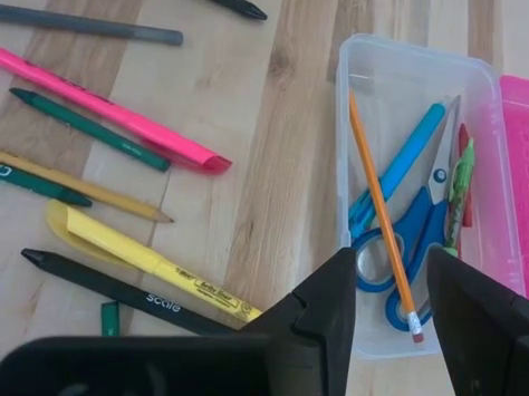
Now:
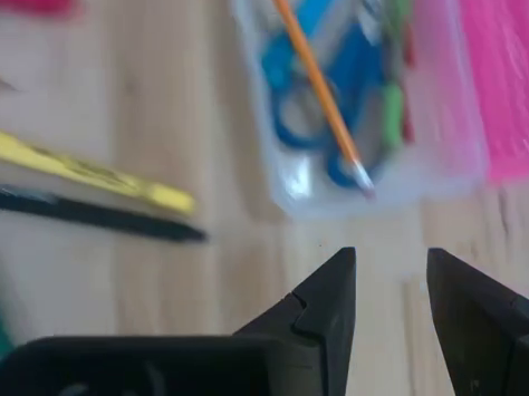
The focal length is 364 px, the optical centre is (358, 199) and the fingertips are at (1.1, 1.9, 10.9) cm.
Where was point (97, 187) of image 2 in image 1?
[210, 304]
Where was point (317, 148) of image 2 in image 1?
[380, 293]
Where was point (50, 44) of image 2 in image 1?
[200, 190]
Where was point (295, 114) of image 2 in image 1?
[367, 261]
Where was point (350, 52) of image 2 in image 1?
[416, 210]
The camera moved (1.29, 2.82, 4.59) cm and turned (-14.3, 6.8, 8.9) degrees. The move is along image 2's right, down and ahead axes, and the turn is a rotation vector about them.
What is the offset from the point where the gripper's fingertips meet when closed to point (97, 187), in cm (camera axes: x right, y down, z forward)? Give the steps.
In image 1: (210, 304)
Lens distortion: small
With the camera's turn undone = (210, 304) rotated by (14.3, -6.8, -8.9) degrees = (177, 238)
Shift in x = 177 - 97 = 80 px
Pixels from centre = 177 - 358 = -181 px
Depth = (focal length × move right - pixels from centre × move ahead) / shift = (364 × 1.29 - (-181) × 4.59) / 80 = (469.56 - (-830.79)) / 80 = 1300.35 / 80 = 16.3 cm
Right of the camera ≈ -11.9 cm
Down from the camera ≈ -0.5 cm
Offset = (right, down, depth) - fingertips = (-11.9, -0.5, 16.3) - (1.1, 1.9, 10.9) = (-13.0, -2.4, 5.4) cm
If I closed now, would that point be between the fingertips? no
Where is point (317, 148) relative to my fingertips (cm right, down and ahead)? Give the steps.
In image 1: (380, 293)
Lens distortion: small
With the camera's turn undone = (380, 293) rotated by (14.3, -6.8, -8.9) degrees = (344, 199)
Shift in y = 199 - 148 = 51 px
Pixels from centre = 199 - 199 = 0 px
Depth = (focal length × move down - pixels from centre × move ahead) / shift = (364 × 2.82 - 0 × 4.59) / 51 = (1026.48 - 0) / 51 = 1026.48 / 51 = 20.1 cm
Right of the camera = (x - centre x) × depth / focal length = (317 - 358) × 20.1 / 364 = -2.3 cm
Down from the camera = (y - centre y) × depth / focal length = (148 - 199) × 20.1 / 364 = -2.8 cm
Offset = (right, down, depth) - fingertips = (-2.3, -2.8, 20.1) - (1.1, 1.9, 10.9) = (-3.4, -4.7, 9.2) cm
If I closed now, would that point be between the fingertips? no
